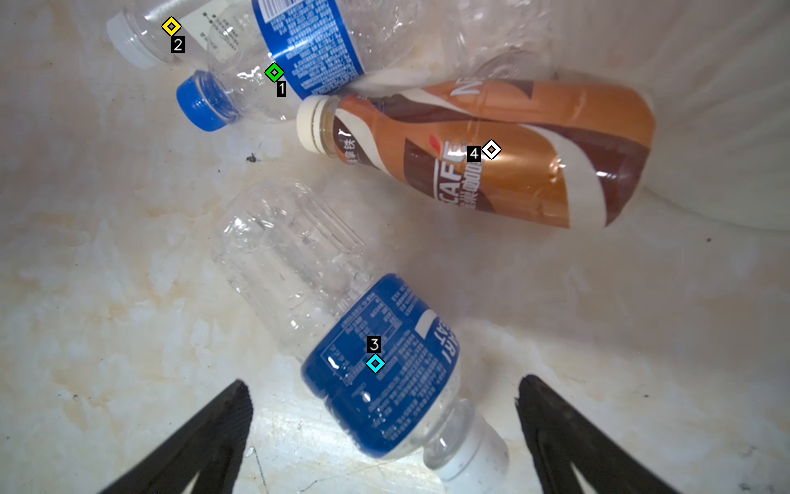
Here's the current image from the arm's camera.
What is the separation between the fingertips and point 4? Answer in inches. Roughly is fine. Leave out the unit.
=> 4
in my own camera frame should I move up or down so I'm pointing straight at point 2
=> up
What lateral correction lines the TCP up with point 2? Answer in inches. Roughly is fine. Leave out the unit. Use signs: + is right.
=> -5
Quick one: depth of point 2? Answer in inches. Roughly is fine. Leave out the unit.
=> 7
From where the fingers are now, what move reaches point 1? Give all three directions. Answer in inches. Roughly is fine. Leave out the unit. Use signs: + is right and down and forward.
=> [-2, -4, +4]
